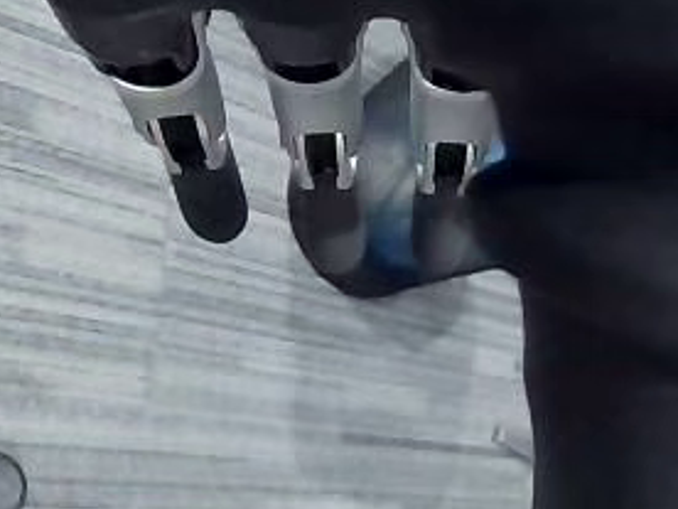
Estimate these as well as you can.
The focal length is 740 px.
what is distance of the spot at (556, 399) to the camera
2.8 in
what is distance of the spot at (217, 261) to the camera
27.6 in
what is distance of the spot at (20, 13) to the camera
26.0 in
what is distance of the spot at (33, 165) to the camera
25.2 in
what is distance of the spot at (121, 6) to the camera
3.8 in
